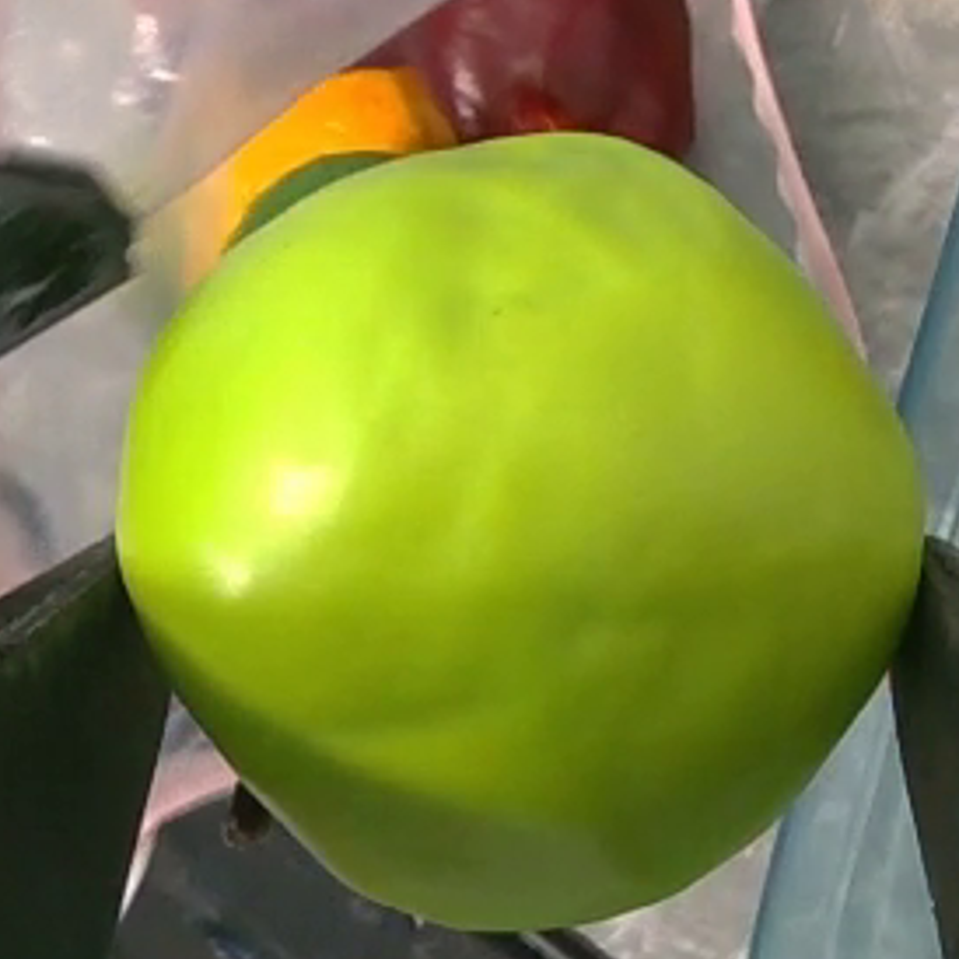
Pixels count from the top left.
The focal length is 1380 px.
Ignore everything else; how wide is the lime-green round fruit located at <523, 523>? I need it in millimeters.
67 mm.
